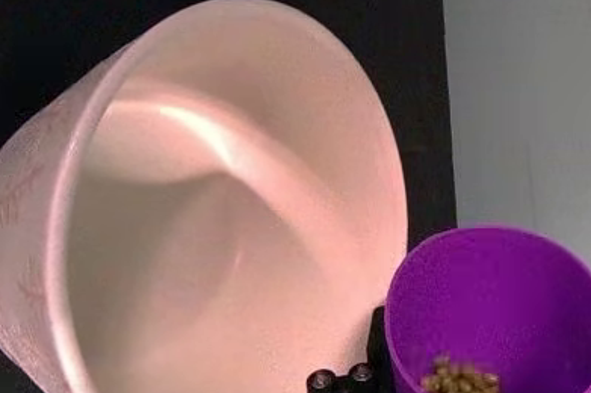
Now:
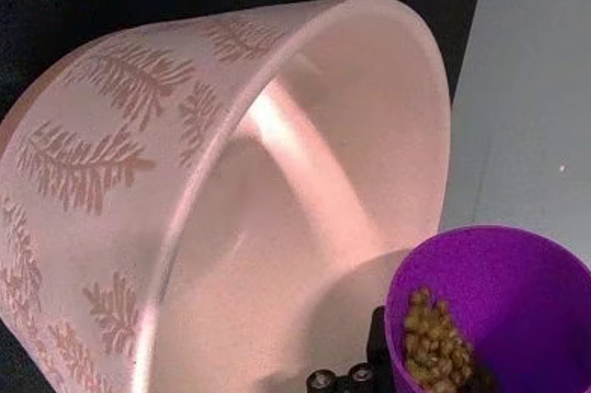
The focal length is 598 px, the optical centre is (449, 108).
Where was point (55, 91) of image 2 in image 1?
[1, 156]
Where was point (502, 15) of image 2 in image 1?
[498, 21]
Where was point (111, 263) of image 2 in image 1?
[30, 258]
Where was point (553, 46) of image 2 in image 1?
[555, 33]
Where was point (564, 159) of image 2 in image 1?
out of view
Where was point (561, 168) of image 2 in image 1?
out of view
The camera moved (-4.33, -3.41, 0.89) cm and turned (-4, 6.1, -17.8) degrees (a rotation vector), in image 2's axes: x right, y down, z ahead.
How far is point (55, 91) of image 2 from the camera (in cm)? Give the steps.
Match in image 1: (1, 156)
Lens distortion: too large to triangulate
Depth by eye: about 13.8 cm
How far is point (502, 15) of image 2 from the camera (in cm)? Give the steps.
Match in image 1: (498, 21)
Lens distortion: small
Without the rotation = (498, 21) rotated by (4, -6.1, 17.8) degrees = (466, -11)
Shift in x = 466 - 502 = -36 px
Pixels from centre = 466 - 449 = 17 px
Depth = (focal length * move right - pixels from centre * move ahead) / shift = (598 * (-4.33) - 17 * 0.89) / (-36) = (-2589.34 - 15.13) / (-36) = -2604.47 / (-36) = 72.3 cm
